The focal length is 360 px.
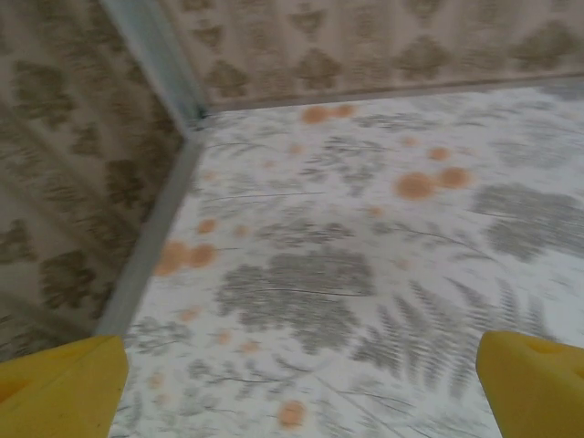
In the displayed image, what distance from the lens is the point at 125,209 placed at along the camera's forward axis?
1.546 feet

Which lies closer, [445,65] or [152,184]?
[445,65]

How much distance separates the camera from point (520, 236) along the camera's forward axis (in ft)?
1.06

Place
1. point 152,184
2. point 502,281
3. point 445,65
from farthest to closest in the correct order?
point 152,184
point 445,65
point 502,281

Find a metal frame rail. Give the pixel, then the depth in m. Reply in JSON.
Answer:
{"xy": [151, 242], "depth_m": 0.428}

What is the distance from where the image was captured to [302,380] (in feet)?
0.96

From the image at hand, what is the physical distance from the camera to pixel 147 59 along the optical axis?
49.6 cm

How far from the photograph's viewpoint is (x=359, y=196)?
39.0cm

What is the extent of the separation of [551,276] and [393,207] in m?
0.15

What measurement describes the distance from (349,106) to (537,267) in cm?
29.8

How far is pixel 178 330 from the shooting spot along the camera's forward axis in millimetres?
344

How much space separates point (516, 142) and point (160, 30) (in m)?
0.47

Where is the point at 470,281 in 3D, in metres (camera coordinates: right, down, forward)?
(0.153, 0.054, 0.309)

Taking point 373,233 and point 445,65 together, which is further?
point 445,65

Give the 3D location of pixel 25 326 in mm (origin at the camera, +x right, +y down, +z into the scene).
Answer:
(-266, 105, 346)

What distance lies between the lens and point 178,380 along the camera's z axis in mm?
316

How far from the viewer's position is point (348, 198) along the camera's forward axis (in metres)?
0.39

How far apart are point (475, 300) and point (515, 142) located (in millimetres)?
196
